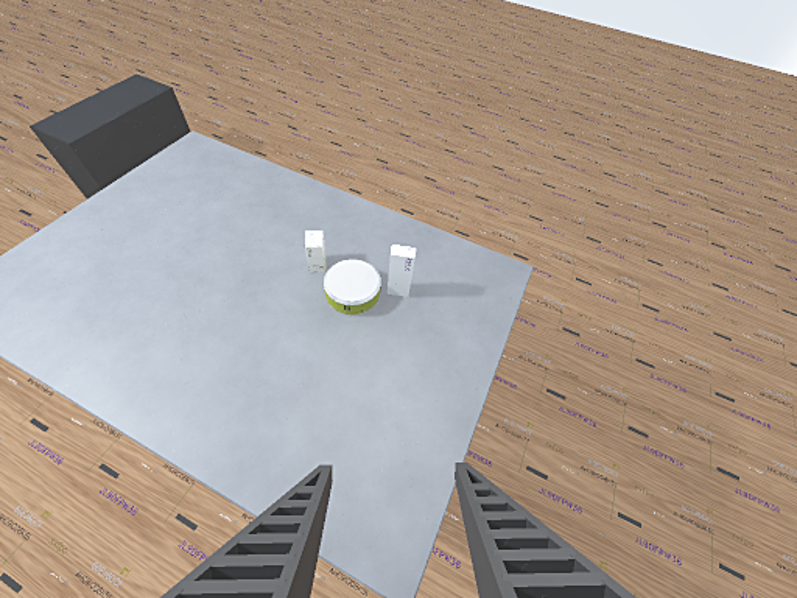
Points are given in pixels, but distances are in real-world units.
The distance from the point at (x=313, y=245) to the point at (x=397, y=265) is 13 cm.
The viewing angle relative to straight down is 34°.
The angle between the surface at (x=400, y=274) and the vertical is 0°.
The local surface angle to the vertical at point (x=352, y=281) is 90°.
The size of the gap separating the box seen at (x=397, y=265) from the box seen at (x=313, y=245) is 10 cm.
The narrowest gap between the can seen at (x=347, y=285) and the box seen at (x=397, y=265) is 1 cm.
